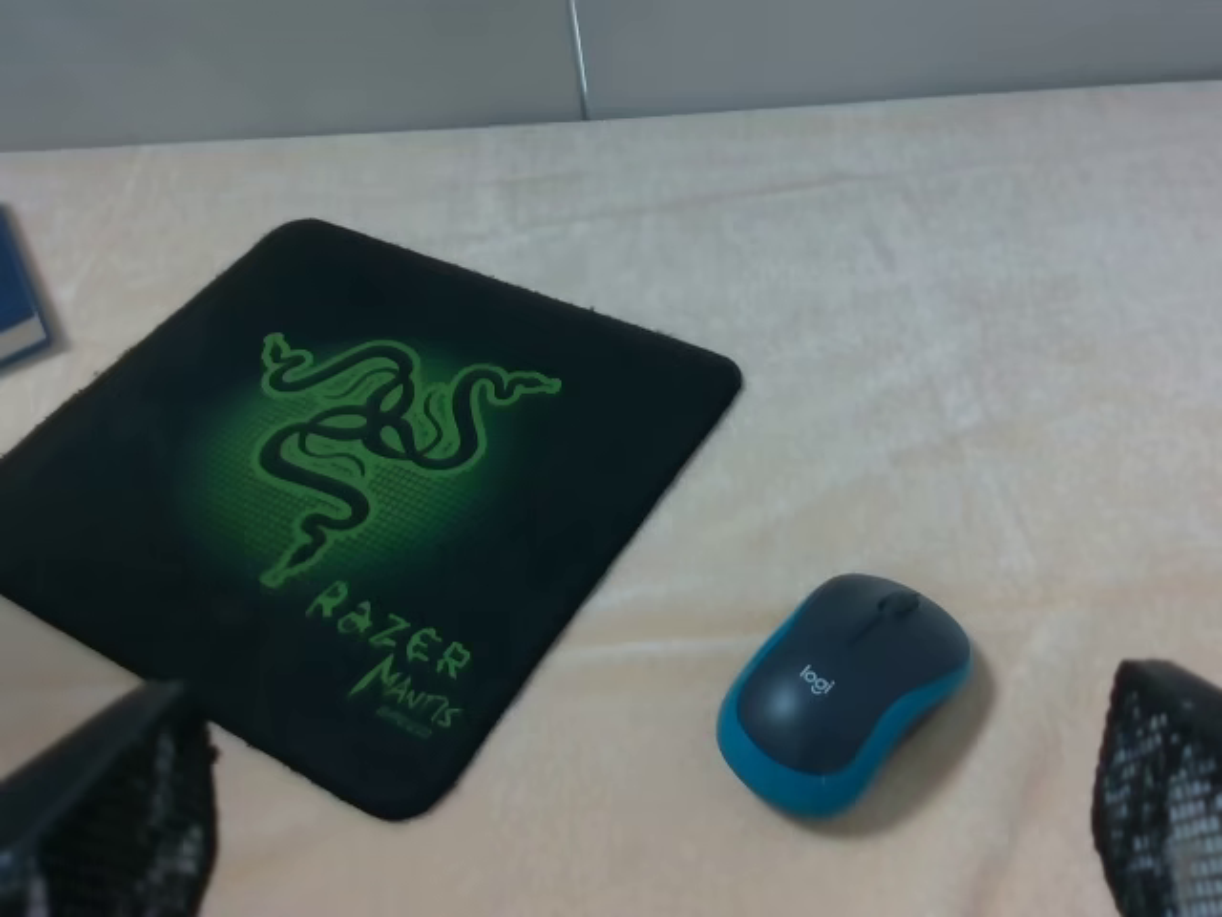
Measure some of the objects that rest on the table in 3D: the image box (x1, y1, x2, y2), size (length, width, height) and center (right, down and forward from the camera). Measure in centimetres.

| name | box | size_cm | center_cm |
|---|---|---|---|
| blue black computer mouse | [718, 575, 972, 816] | [8.7, 5.2, 3.9] | [7.8, 8.0, 38.7] |

